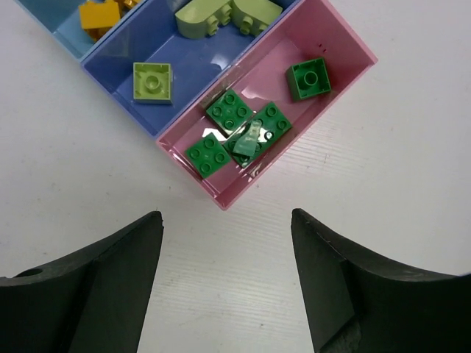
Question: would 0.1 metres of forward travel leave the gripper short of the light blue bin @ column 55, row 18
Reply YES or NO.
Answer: YES

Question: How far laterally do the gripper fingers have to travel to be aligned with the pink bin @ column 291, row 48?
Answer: 0.059 metres to the right

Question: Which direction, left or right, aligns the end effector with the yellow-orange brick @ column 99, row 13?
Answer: left

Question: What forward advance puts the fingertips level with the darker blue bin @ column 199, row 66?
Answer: 0.180 metres

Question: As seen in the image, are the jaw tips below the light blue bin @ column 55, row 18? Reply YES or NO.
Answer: YES

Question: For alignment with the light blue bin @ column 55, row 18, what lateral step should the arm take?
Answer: 0.153 metres to the left

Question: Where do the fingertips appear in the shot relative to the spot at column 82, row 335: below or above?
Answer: above

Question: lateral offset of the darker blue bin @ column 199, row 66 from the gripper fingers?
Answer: 0.030 metres to the left

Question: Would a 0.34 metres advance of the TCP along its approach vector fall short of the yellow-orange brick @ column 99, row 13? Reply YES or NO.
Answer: NO

